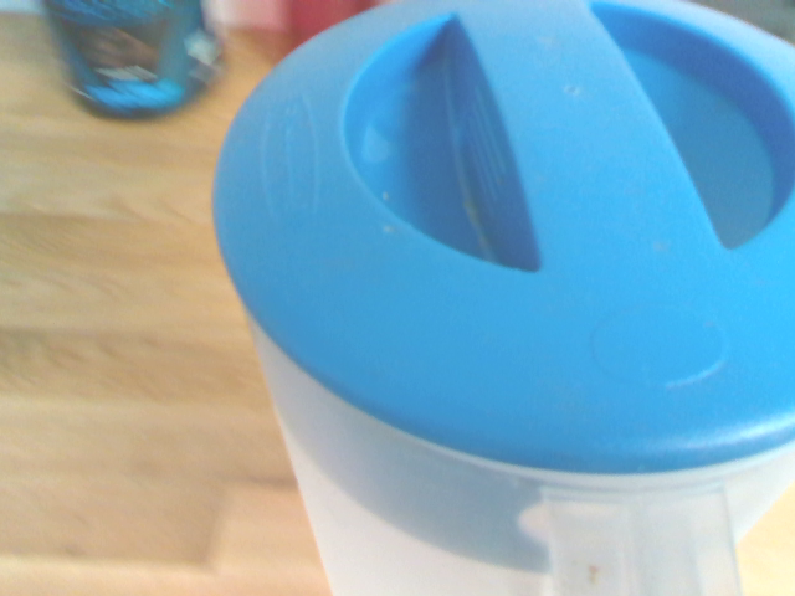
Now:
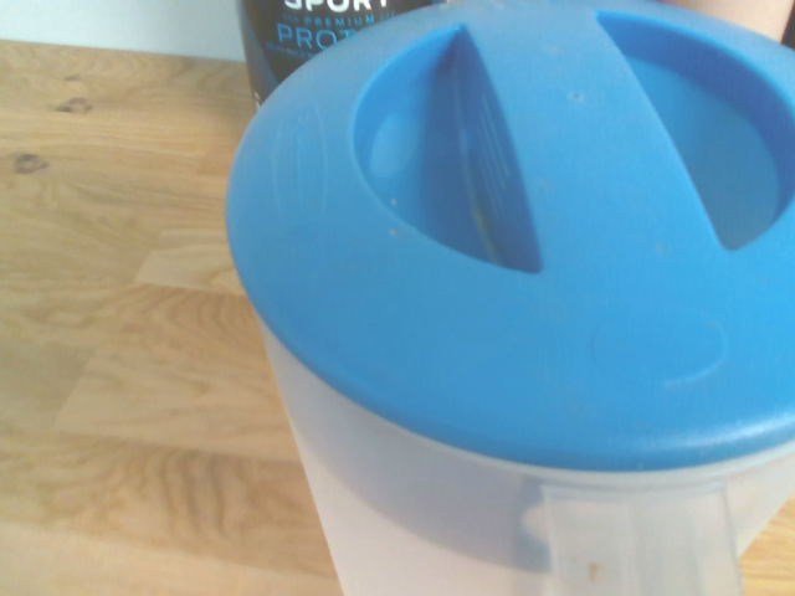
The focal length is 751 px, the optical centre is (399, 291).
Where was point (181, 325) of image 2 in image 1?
[17, 242]
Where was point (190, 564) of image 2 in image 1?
[26, 408]
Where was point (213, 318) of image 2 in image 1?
[41, 235]
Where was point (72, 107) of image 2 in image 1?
out of view
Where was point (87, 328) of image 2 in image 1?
out of view
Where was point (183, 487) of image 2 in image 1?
[20, 358]
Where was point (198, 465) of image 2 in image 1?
[31, 342]
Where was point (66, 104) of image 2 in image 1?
out of view
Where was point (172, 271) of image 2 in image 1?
[8, 200]
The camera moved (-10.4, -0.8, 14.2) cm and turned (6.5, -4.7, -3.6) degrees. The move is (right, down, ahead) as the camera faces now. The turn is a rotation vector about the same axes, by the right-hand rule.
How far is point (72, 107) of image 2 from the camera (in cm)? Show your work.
In image 1: out of view, so can't triangulate
Depth ~ 54.1 cm
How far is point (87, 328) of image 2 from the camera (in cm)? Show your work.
In image 1: out of view, so can't triangulate
Depth ~ 41.2 cm
